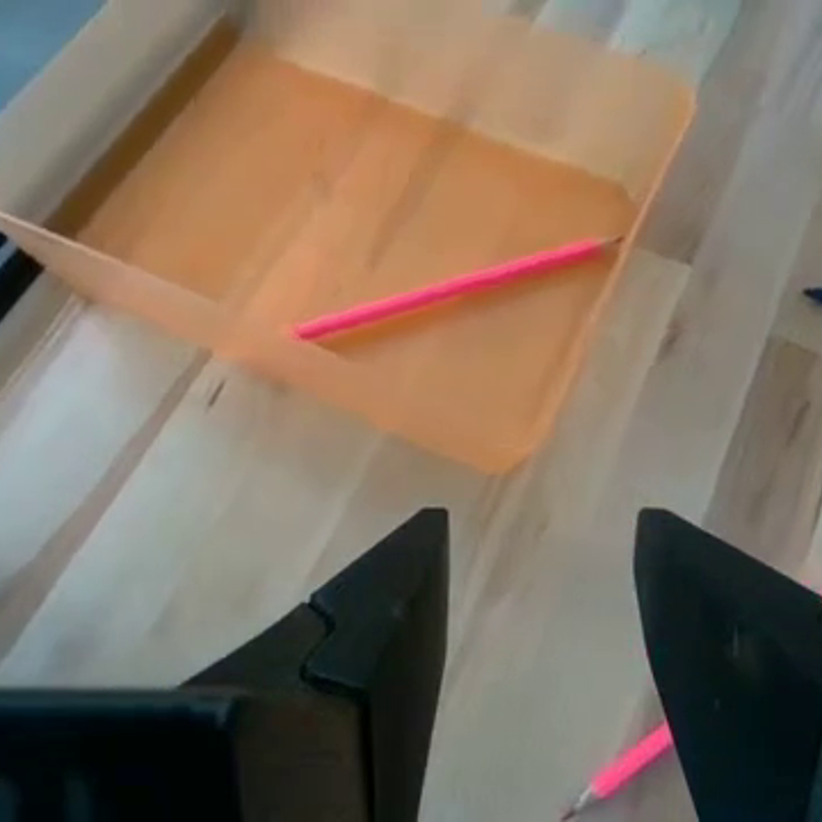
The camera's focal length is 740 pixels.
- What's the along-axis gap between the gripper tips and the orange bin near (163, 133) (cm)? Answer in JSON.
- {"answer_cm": 31.2}
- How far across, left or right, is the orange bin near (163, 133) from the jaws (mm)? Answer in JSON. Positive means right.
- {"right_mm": -179}
